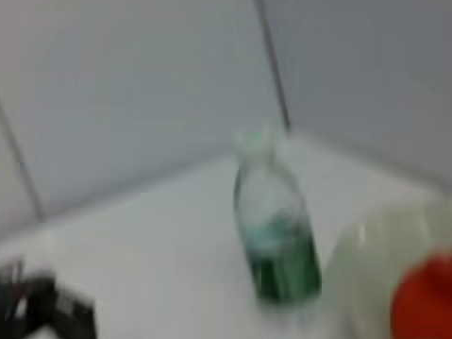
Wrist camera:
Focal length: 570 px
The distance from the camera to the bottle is 44.9 centimeters.
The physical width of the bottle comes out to 5.8 centimeters.
